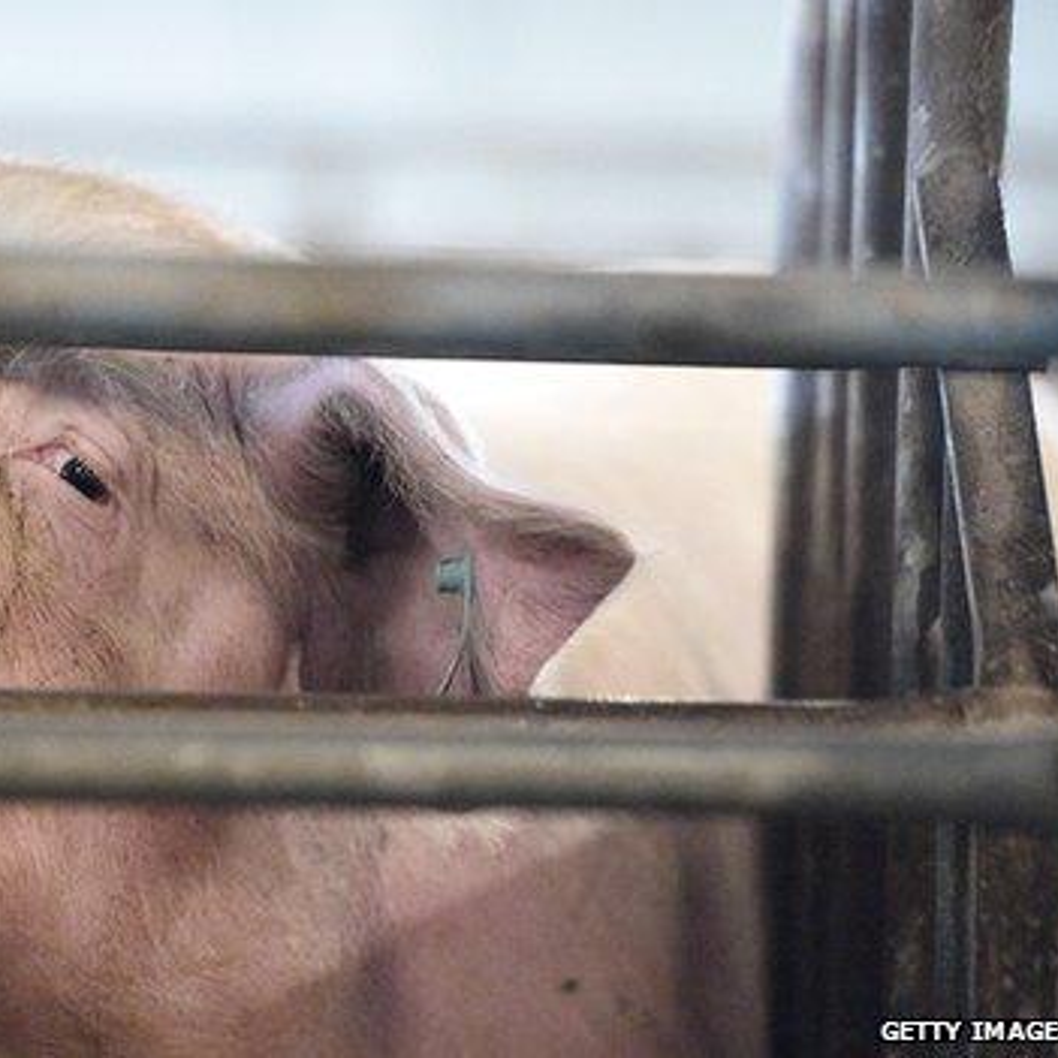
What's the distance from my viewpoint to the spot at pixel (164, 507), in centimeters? roughly 148 cm
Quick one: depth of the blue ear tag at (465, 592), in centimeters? roughly 140 cm
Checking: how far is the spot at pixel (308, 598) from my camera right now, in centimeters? roughly 153 cm
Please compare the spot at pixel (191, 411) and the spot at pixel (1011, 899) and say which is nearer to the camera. the spot at pixel (1011, 899)
